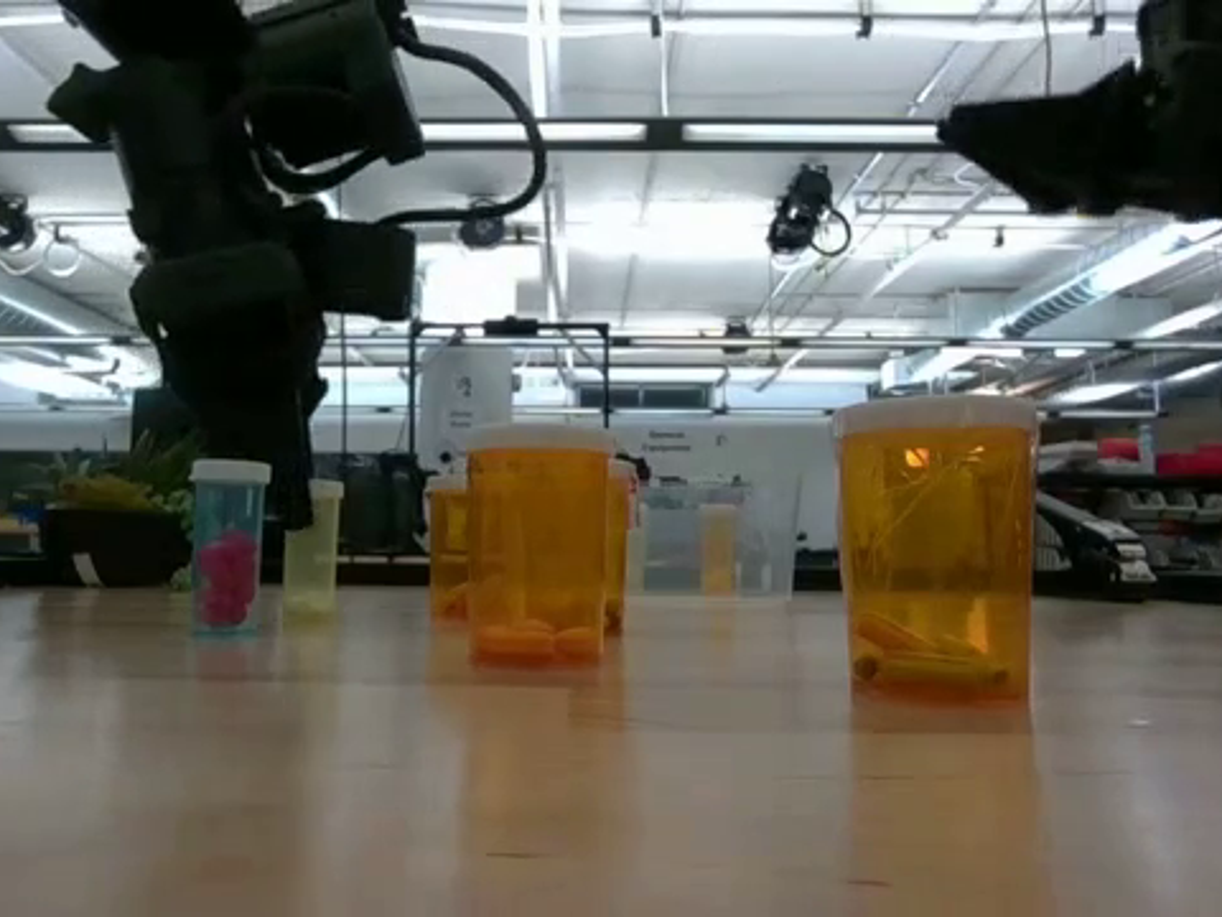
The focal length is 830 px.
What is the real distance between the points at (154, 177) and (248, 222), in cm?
4.0
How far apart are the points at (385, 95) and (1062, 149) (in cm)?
33.2
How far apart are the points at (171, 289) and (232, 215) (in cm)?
8.6
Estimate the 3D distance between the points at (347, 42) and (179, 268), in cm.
13.5
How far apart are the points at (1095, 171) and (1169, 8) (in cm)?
10.0
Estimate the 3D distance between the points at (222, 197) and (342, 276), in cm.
5.7
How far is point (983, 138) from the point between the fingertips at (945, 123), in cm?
3.1
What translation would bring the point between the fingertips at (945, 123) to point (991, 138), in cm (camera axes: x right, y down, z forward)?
1.2, 1.8, -2.6
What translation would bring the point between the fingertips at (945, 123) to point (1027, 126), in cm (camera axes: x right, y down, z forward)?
2.6, 1.5, -3.4
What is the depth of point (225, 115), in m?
0.360
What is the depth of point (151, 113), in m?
0.344
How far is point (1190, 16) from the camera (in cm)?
40.0
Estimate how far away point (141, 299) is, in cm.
27.4
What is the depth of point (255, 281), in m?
0.284
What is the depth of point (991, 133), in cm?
42.7
